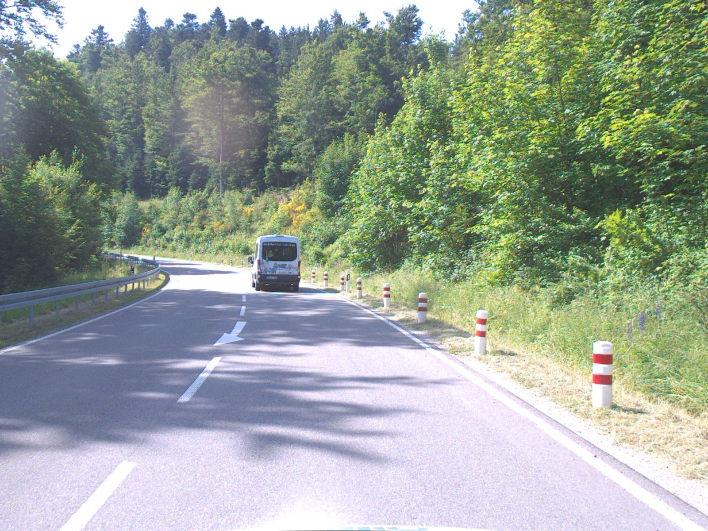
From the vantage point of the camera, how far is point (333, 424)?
682cm

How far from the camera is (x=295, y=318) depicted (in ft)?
61.5

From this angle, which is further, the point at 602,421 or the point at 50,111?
the point at 50,111

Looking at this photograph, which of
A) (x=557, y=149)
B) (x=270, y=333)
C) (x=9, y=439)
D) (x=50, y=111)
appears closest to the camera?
(x=9, y=439)

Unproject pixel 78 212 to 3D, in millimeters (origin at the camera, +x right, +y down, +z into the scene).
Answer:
(-17541, -3193, 44936)

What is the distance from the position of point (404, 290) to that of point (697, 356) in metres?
19.6

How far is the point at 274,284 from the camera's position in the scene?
3154 centimetres

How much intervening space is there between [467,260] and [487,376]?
48.4 feet

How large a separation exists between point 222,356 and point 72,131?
182ft

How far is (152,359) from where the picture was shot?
1105cm

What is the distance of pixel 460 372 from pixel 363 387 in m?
1.95

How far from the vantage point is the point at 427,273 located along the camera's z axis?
29709 millimetres

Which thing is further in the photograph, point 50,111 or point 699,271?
point 50,111

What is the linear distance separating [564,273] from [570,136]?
3.59m

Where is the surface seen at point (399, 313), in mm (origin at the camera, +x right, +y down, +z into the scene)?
(1263, 1273, 19968)

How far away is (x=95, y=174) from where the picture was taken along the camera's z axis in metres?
63.3

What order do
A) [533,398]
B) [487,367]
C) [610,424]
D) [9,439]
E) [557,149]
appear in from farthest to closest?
[557,149], [487,367], [533,398], [610,424], [9,439]

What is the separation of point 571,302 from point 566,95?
6.55 m

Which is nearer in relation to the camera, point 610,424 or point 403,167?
point 610,424

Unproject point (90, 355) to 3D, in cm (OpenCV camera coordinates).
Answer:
(-428, 139, 1148)

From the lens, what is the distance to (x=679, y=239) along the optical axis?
12959 mm

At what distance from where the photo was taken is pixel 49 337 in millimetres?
14163

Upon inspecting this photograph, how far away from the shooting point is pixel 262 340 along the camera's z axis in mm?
13682
